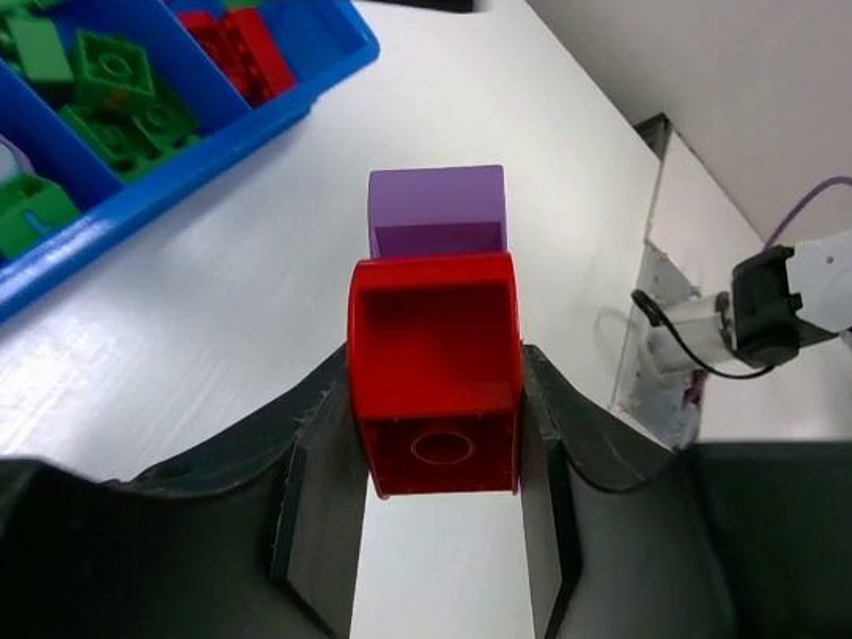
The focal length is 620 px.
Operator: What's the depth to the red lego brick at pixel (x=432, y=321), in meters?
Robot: ~0.12 m.
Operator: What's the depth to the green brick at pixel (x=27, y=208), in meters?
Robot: ~0.24 m.
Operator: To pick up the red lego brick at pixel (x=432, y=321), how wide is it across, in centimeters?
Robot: ~3 cm.
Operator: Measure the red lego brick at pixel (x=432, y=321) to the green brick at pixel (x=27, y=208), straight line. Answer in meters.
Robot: ~0.21 m.
